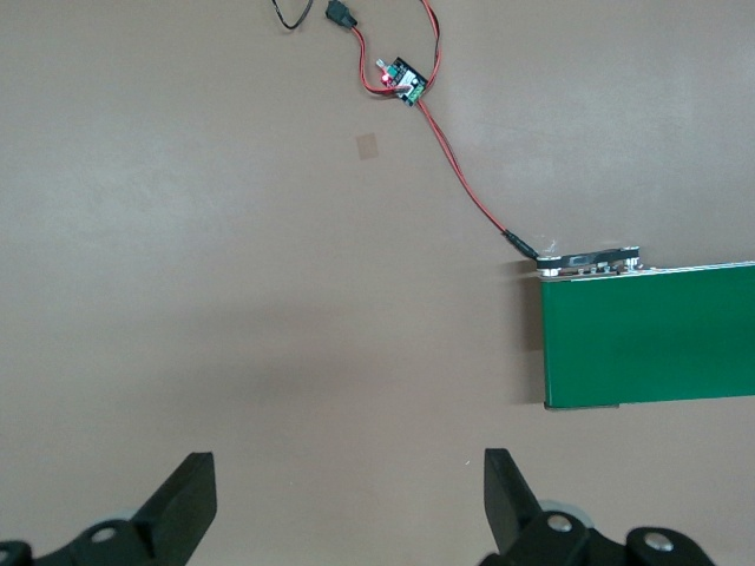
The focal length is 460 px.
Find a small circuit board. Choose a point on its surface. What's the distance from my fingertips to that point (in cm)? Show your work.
Where the fingertips would meet: at (352, 460), depth ≈ 16.4 cm
Small circuit board: at (399, 76), depth ≈ 54.2 cm
Forward = object depth - fingertip depth = 54.2 - 16.4 = 37.8 cm
Right of the fingertips ≈ 3.2 cm
Down from the fingertips ≈ -31.5 cm
Distance = √(forward² + right² + down²) = √(37.8² + 3.2² + (-31.5)²) = 49.3 cm
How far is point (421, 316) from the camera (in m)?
0.59
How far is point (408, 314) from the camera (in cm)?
59.4
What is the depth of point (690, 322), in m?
0.50
